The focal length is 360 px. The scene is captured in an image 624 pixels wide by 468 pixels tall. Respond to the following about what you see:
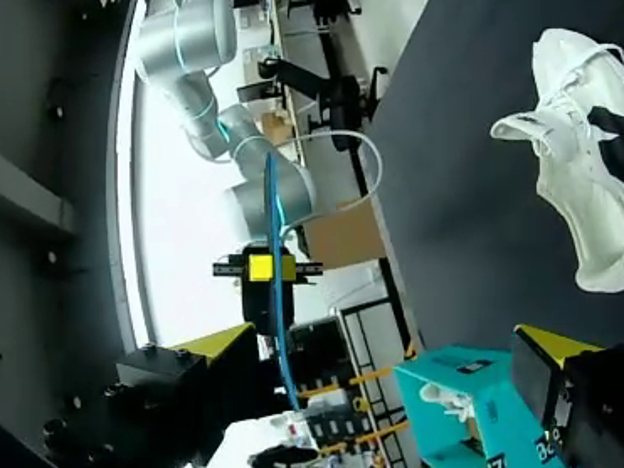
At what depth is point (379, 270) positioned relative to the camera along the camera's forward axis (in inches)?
137.09

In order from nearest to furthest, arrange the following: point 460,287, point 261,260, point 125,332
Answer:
point 261,260
point 460,287
point 125,332

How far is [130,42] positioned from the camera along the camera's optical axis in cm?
336.2

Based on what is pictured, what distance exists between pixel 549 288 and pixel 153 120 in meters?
4.132

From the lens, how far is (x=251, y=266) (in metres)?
0.360

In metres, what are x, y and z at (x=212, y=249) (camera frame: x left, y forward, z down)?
(0.977, 3.396, 0.168)

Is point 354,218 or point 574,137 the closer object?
point 574,137

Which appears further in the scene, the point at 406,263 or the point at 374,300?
the point at 374,300

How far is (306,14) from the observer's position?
4048 mm

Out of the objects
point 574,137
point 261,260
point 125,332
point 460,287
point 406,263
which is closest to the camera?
point 574,137

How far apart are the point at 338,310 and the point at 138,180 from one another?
97.97 inches

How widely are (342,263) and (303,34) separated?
307.4 centimetres

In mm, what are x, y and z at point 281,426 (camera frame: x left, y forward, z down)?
(372, 3070, 1846)

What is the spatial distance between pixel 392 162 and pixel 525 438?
751 mm

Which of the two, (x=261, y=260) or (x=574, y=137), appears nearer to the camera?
(x=574, y=137)

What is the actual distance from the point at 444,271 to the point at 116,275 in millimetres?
3003

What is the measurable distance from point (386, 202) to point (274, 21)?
324.4 centimetres

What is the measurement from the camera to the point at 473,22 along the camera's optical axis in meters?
0.450

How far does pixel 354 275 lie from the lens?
345.9 centimetres

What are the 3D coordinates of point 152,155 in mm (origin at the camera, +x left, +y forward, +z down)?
(1793, 3576, -794)

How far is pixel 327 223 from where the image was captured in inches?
103.57

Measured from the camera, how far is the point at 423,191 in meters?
0.791

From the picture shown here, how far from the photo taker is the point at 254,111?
11.518 feet
